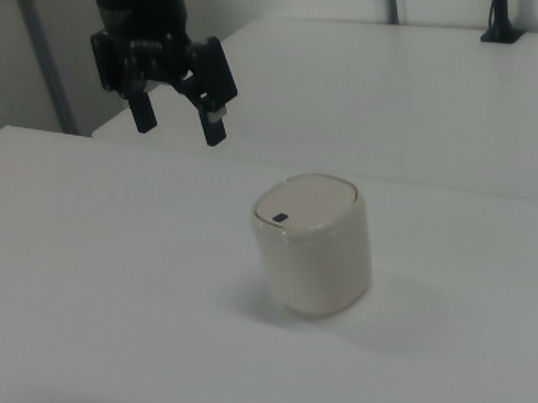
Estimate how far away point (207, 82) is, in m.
0.817
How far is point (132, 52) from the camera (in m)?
0.851
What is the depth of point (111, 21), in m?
0.804
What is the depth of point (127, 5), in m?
0.787
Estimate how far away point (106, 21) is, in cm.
80.8
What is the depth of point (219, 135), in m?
0.861
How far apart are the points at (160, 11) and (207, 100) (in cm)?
8.9
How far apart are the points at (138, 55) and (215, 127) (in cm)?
9.6
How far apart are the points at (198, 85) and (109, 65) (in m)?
0.099
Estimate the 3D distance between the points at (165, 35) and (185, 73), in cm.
4.3
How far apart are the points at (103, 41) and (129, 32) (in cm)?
7.8
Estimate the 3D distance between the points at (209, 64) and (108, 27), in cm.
9.5
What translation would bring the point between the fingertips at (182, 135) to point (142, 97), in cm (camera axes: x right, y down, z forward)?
-4.0, -3.8, 0.6
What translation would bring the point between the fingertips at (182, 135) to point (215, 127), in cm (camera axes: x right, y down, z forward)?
4.0, -0.3, -4.4
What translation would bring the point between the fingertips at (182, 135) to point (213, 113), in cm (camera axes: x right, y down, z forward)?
4.0, -1.5, -5.0
